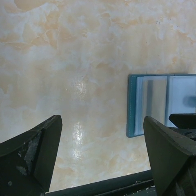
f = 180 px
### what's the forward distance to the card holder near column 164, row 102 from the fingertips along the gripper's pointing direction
0.117 m

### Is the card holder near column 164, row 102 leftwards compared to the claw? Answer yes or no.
no

